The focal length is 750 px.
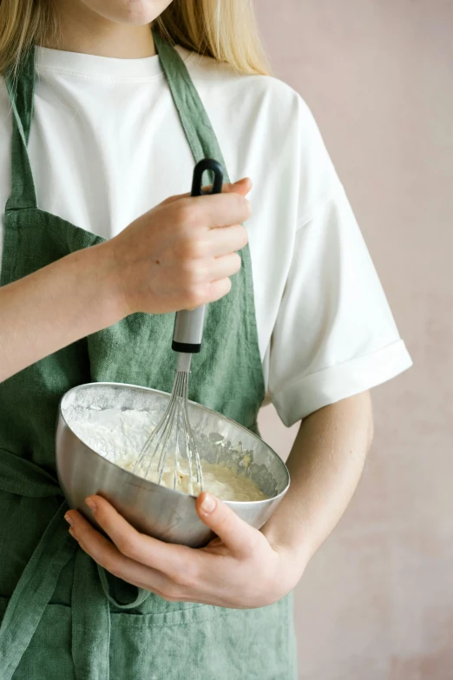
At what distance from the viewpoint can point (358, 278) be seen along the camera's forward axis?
889mm

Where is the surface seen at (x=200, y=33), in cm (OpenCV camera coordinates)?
(-3, -39, 95)

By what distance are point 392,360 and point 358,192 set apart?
0.53m

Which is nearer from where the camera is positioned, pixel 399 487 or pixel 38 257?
pixel 38 257

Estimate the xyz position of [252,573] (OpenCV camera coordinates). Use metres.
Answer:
(0.02, 0.21, 0.68)

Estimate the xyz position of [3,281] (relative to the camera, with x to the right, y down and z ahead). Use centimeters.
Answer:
(-23, -6, 77)

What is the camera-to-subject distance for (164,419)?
2.27 ft

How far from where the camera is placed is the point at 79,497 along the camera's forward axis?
654 millimetres

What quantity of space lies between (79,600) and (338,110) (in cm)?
92

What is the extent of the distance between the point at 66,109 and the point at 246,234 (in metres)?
0.34

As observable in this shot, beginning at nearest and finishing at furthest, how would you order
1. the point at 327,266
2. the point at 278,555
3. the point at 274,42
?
the point at 278,555
the point at 327,266
the point at 274,42

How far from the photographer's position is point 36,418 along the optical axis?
780 millimetres

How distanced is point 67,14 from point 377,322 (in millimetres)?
502

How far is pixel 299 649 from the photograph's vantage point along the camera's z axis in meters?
1.42

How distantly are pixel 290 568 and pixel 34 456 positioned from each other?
29 centimetres

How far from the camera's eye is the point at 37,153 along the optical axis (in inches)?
32.3

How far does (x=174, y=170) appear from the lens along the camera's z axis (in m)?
0.84

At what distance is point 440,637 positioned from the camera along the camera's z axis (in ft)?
4.96

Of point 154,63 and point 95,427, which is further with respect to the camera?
point 154,63

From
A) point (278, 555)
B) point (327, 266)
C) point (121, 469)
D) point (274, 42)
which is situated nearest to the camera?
point (121, 469)

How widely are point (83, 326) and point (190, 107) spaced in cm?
37

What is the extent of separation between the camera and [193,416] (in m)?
0.79
